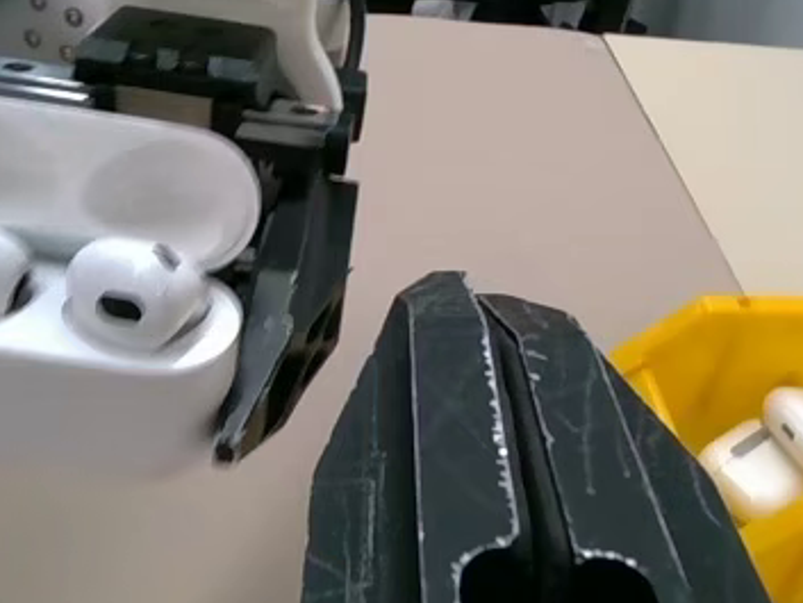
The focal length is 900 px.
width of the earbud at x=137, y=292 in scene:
1.9 cm
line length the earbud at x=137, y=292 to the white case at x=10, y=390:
2.5 cm
